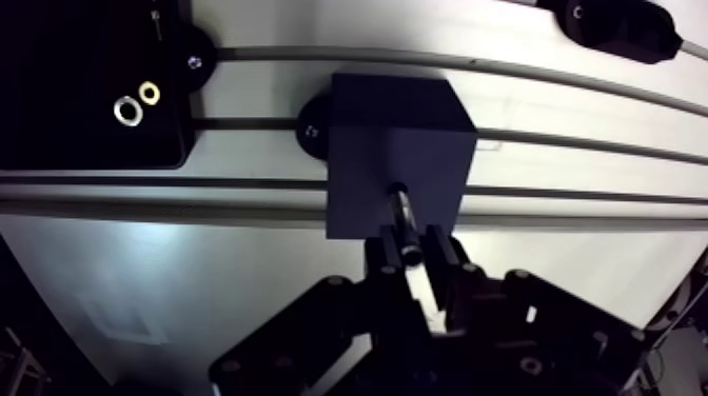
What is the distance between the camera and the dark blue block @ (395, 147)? 196 mm
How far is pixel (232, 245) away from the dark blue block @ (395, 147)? 182 mm
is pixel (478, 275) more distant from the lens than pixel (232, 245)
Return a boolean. False
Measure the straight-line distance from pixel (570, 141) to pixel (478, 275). 210 mm
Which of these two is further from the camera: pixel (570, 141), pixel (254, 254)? Pixel (254, 254)
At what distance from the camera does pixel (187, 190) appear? 301 mm
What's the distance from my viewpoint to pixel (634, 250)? 332 mm
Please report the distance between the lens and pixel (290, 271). 343 mm
